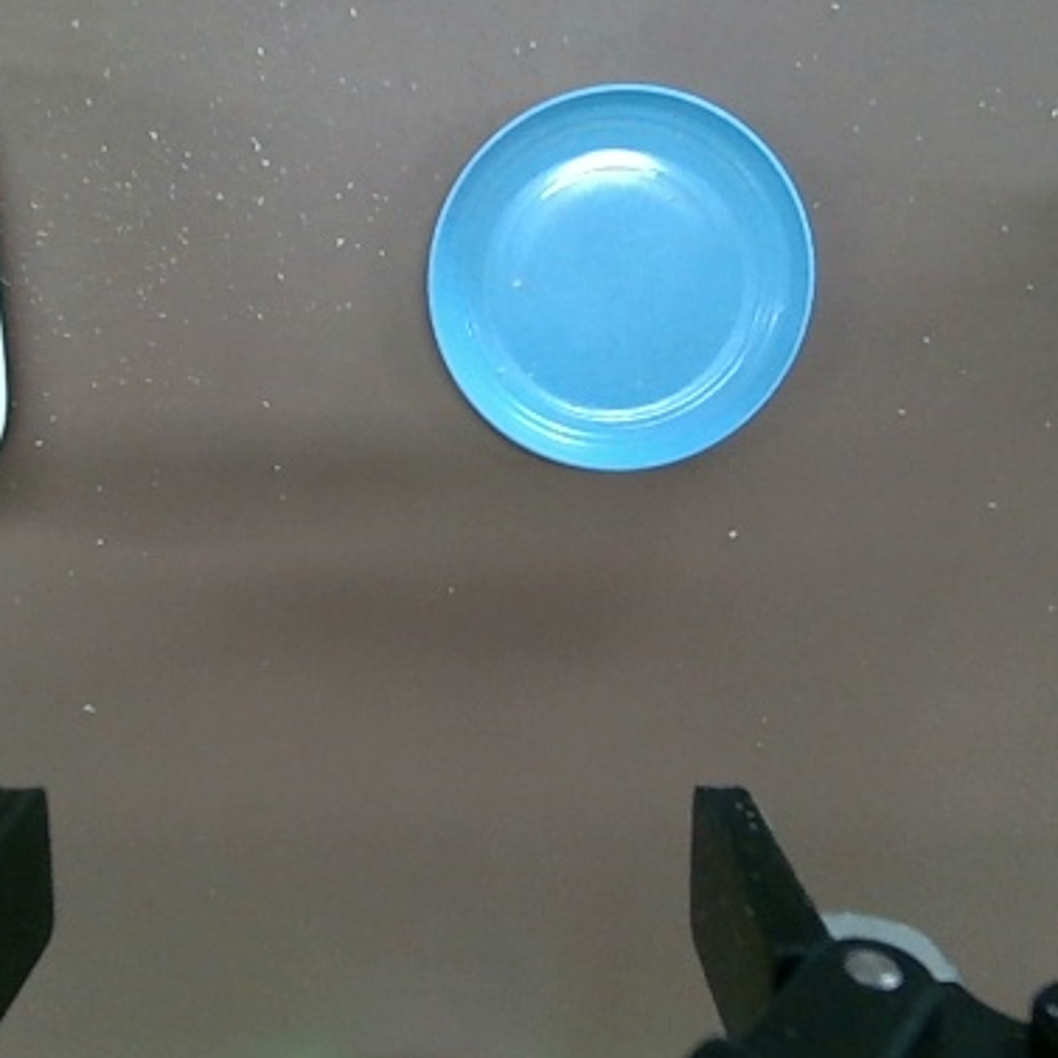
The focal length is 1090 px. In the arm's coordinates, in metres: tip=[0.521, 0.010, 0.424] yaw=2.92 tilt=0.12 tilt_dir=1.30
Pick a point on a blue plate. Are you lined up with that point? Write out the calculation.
Blue plate: pixel (624, 253)
Spot straight below the gripper: (429, 345)
Error right in the image: about 0.103 m
Error up in the image: about 0.048 m
Image right, in the arm's axes = (cos(yaw), sin(yaw)) = (cos(2.92), sin(2.92)) = (-0.976, 0.220)
Image up, in the arm's axes = (-sin(yaw), cos(yaw)) = (-0.220, -0.976)
Move = error right * image right + error up * image up = 0.103 * (-0.976, 0.220) + 0.048 * (-0.220, -0.976) = (-0.111, -0.024) m
Goal = tip + move = (0.521, 0.010) + (-0.111, -0.024) = (0.410, -0.014) m
Length of the move = sqrt((-0.111)^2 + (-0.024)^2) = 0.114 m
Lined up (within 0.02 m)? 0.114 >= 0.02, so no
